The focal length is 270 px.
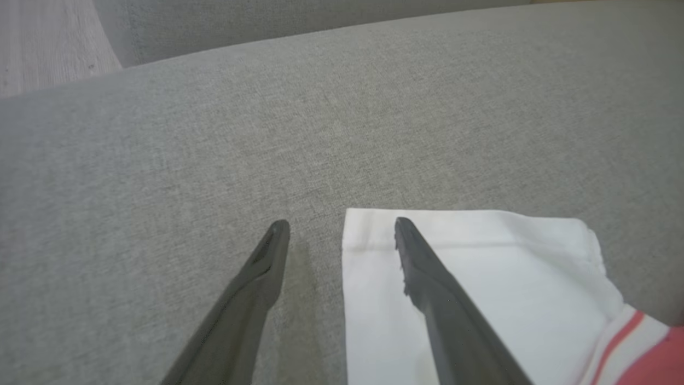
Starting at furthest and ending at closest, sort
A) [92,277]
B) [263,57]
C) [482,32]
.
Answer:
[482,32] > [263,57] > [92,277]

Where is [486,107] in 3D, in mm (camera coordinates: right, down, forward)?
(84, -50, 156)

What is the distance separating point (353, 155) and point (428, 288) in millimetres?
76

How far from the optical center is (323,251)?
11.4 cm

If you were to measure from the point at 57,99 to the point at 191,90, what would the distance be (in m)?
0.07

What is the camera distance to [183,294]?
0.10 m

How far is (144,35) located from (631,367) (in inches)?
15.59

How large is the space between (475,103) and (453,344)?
139mm

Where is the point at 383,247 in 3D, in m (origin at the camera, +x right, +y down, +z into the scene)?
(0.018, 0.024, 0.116)

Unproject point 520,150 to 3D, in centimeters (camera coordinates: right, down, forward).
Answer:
(9.9, -2.3, 14.7)

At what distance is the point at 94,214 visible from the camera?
109mm

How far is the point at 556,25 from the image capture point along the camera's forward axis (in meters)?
0.20

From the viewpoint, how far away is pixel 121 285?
0.10 metres

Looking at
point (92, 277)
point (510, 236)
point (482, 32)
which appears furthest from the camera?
point (482, 32)

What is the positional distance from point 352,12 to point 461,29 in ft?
0.47

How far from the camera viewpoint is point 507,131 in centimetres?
15.1

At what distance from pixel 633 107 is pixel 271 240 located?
25.2cm

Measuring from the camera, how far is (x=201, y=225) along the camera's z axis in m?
0.11

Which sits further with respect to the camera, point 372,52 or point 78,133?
point 372,52

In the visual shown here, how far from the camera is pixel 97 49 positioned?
0.55 metres

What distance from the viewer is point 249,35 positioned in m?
0.26

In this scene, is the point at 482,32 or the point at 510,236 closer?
the point at 510,236

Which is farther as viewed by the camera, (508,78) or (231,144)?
(508,78)
